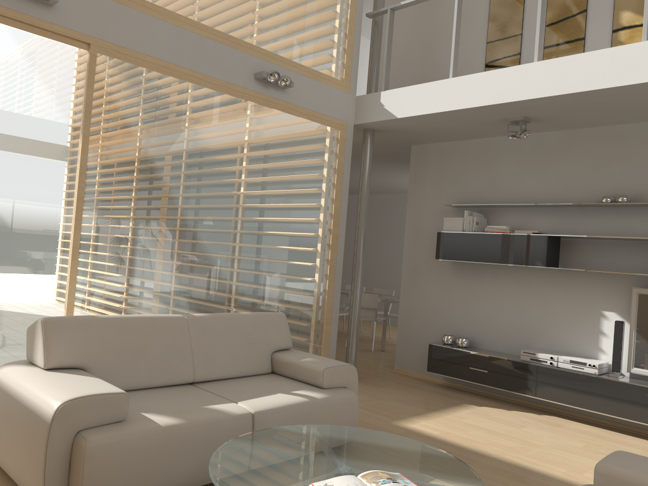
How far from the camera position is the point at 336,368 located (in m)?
3.76

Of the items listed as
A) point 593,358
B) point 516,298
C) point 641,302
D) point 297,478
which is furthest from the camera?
point 516,298

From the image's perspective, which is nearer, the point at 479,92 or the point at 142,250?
the point at 142,250

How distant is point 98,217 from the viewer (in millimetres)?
4016

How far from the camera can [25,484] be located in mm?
2622

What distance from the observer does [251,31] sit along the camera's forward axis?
193 inches

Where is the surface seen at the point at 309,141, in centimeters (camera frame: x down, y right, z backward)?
(-99, -14, -546)

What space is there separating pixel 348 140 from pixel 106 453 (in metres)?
4.10

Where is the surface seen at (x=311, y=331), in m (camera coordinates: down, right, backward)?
(0.88, -0.13, -5.58)

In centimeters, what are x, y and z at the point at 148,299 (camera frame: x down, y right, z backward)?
(44, -135, -432)

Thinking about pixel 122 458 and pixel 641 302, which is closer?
pixel 122 458

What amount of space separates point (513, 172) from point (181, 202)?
11.1 ft

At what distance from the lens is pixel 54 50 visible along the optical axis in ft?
12.4

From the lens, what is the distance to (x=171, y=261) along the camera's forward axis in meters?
4.44

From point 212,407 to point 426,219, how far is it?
4.04 m

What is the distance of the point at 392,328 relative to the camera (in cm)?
1087

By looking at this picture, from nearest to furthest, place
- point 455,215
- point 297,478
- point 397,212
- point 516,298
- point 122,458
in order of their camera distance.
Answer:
point 297,478 → point 122,458 → point 516,298 → point 455,215 → point 397,212

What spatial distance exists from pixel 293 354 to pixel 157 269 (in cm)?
128

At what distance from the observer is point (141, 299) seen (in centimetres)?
428

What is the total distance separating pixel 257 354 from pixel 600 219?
339cm

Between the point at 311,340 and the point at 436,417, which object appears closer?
the point at 436,417

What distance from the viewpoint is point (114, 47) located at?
4.05m

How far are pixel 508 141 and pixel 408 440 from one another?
12.7 ft
